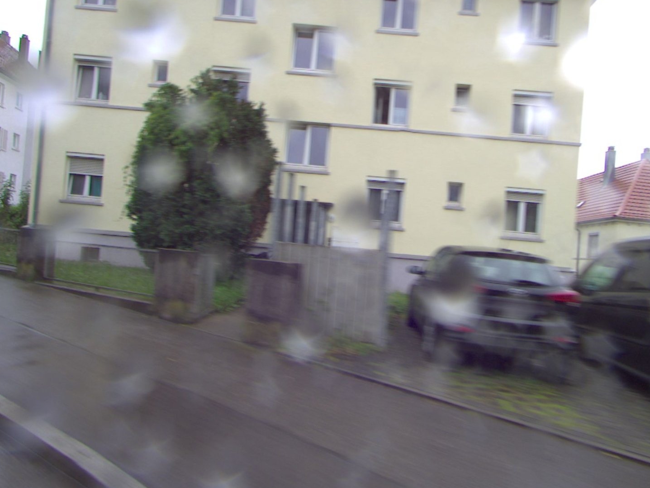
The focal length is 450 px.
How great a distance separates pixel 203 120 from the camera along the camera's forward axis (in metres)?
9.06

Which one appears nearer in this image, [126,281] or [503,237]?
[126,281]

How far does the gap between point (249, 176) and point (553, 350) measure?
22.1ft

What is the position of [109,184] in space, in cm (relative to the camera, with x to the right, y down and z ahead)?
(-629, -166, 1379)

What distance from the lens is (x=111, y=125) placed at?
45.5ft

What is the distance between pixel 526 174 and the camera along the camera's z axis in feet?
41.5

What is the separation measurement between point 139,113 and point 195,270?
9.16 meters

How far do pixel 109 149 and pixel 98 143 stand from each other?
0.37 meters

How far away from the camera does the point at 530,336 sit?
16.0 feet

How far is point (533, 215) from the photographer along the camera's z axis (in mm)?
13058

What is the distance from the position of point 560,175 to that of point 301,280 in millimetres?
10111

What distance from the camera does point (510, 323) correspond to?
4770 millimetres

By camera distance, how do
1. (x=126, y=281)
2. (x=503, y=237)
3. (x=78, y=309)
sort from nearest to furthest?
(x=78, y=309) → (x=126, y=281) → (x=503, y=237)

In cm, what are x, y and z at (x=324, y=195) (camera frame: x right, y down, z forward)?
(2, -137, 1321)

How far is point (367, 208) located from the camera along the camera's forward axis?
13266 mm

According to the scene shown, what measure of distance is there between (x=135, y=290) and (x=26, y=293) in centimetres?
152

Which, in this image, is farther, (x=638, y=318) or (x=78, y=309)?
(x=78, y=309)

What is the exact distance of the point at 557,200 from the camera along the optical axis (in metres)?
12.5

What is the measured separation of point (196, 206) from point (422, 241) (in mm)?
6539

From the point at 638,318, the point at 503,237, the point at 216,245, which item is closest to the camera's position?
the point at 638,318

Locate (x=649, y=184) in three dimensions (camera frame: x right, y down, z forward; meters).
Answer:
(20.89, -3.73, 27.08)

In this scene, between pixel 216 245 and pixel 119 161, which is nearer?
pixel 216 245

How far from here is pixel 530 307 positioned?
4.75m
